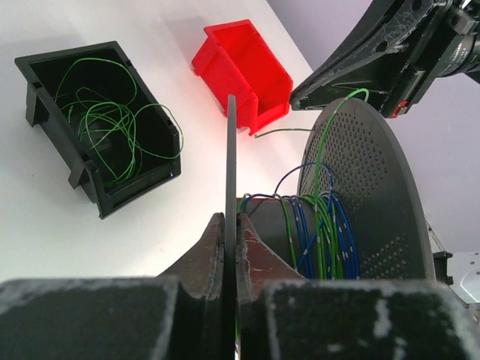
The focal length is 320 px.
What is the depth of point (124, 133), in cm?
41.3
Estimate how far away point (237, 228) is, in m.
0.119
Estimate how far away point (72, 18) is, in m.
0.473
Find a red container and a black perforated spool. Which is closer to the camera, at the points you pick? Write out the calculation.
Red container: pixel (256, 75), depth ≈ 61.4 cm
Black perforated spool: pixel (362, 154), depth ≈ 15.4 cm
Depths: 15.4 < 61.4
Closer to the camera: black perforated spool
